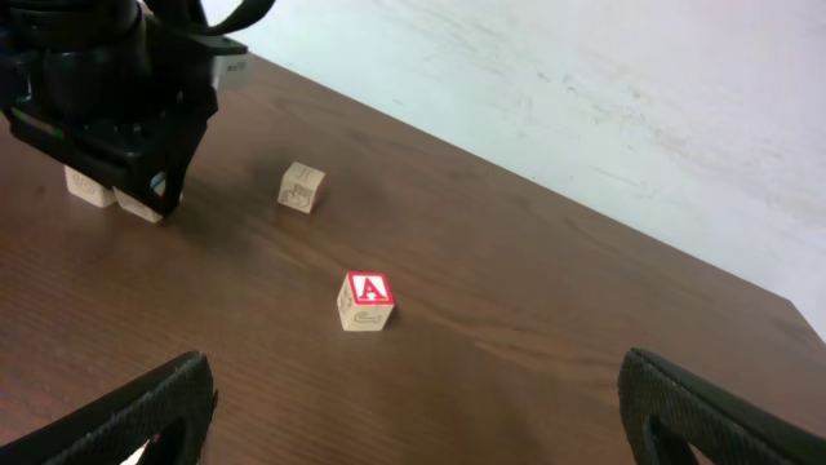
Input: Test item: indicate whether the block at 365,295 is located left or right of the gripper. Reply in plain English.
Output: In the photo, the block at 365,295 is found to the left of the gripper.
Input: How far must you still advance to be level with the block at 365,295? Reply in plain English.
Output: The fingertips would come level with the block at 365,295 after a forward move of 17.2 centimeters.
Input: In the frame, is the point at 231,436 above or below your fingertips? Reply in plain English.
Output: The point at 231,436 appears below the fingertips in the frame.
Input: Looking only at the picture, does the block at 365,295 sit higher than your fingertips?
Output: Yes.
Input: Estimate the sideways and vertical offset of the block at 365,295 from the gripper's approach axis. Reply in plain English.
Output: To center the block at 365,295 on the tool axis, the gripper moves 3.1 centimeters left and 8.9 centimeters down.
